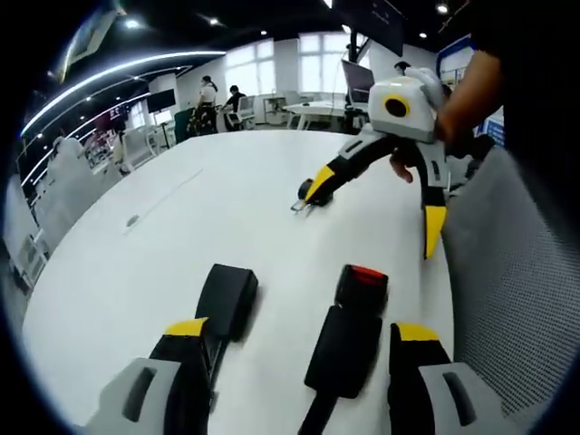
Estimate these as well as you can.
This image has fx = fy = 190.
is point (443,322) behind point (268,212) depth-wise
a: No
b: Yes

a

Find the distance between point (231,142) and the camera.
a: 68.7 centimeters
b: 127.1 centimeters

a

Looking at this photo, is point (339,197) or point (289,336) farther from where the picture was taken?
a: point (339,197)
b: point (289,336)

a

Estimate, in the real 3D scene, the distance from point (290,67) to point (226,78).
a: 91.6 centimeters
b: 46.8 centimeters
c: 179.3 centimeters

c

Range to point (290,67)?
a: 166.0 centimeters
b: 89.6 centimeters
c: 307.6 centimeters

c

Give me the depth of point (226,78).
a: 170.0 centimeters
b: 352.2 centimeters

b

For the log: distance between point (443,322) and point (339,197)?
a: 52.9 centimeters
b: 25.8 centimeters

b

